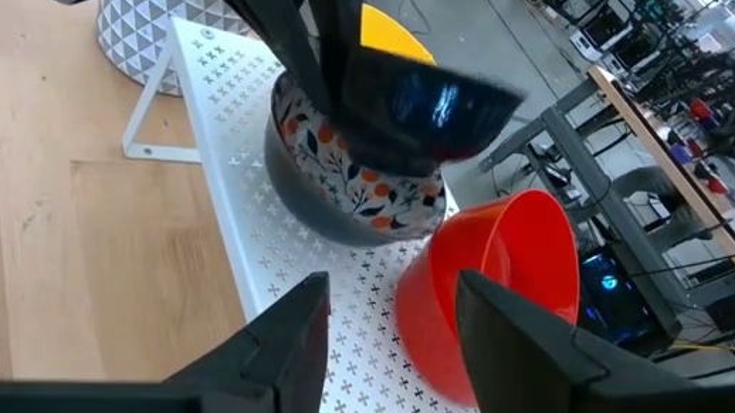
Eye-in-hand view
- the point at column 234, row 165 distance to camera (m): 0.26
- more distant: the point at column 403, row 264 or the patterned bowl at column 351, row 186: point at column 403, row 264
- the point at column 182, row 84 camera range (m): 0.28
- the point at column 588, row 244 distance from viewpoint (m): 2.64
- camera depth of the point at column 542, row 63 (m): 4.69
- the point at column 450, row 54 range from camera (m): 3.32
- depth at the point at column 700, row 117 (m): 2.54
